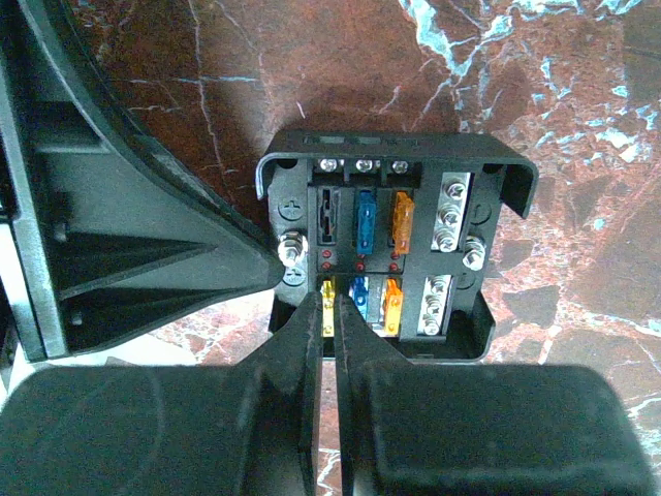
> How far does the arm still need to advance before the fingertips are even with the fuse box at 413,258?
0.009 metres
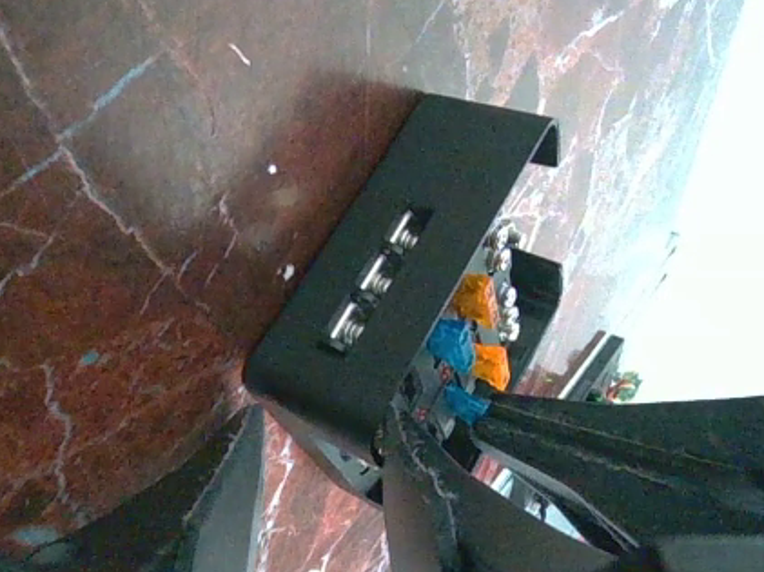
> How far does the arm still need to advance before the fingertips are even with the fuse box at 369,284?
0.020 metres
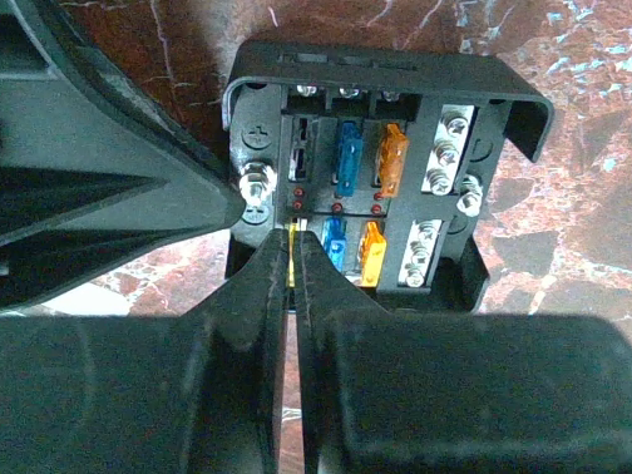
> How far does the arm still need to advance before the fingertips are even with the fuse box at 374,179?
0.012 metres
